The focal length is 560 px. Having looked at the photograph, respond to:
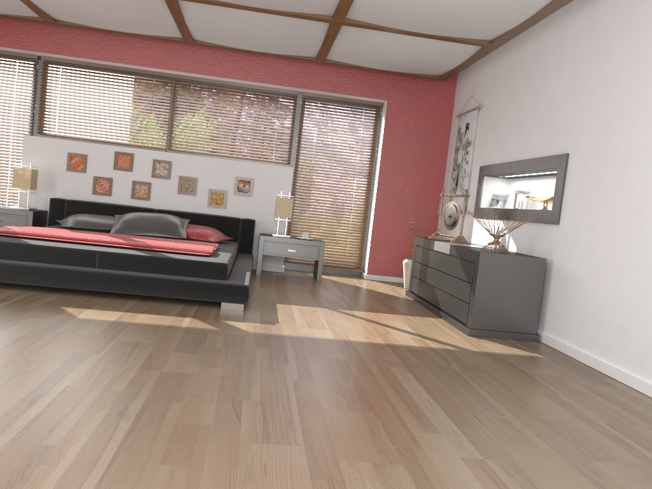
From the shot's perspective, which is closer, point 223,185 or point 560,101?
point 560,101

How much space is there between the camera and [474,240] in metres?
5.61

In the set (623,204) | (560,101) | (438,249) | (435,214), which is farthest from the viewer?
(435,214)

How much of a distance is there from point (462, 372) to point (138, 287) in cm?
223

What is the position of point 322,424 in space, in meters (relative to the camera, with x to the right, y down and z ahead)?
(-0.01, 0.66, 2.09)

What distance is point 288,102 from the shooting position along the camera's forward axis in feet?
21.7

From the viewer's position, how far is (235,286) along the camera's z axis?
3974 mm

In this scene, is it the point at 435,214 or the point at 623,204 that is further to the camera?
the point at 435,214

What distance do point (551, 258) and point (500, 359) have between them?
108 centimetres

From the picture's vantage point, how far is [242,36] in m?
5.38

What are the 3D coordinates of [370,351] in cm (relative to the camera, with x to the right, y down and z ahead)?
(26, 62, 325)

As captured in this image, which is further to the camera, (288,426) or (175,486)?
(288,426)

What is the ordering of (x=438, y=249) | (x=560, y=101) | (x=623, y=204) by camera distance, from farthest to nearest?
(x=438, y=249) > (x=560, y=101) > (x=623, y=204)

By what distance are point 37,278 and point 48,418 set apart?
2.21m

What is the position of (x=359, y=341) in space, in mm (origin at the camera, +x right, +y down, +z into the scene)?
(206, 597, 3472)

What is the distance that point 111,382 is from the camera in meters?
2.27

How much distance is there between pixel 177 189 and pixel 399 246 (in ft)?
8.66

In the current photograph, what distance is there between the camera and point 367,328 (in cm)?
388

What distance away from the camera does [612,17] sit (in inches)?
145

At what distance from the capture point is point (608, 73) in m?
3.66

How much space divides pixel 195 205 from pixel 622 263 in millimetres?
4400

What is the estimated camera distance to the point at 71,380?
2.25 meters

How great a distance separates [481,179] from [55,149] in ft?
14.7
